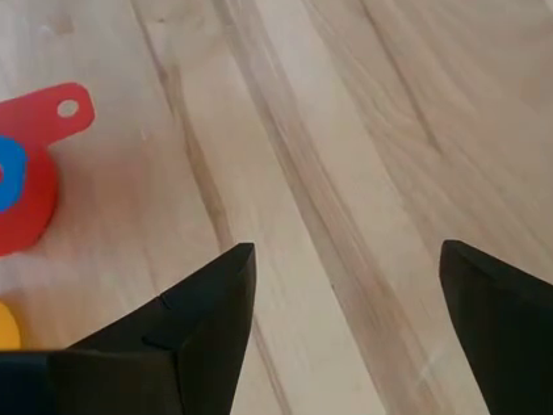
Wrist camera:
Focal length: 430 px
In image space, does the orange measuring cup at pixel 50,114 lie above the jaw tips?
yes
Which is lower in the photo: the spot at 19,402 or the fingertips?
the spot at 19,402
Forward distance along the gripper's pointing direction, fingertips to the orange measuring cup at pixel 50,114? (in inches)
4.5
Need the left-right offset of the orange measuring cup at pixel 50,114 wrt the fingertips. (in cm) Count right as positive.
-14.1
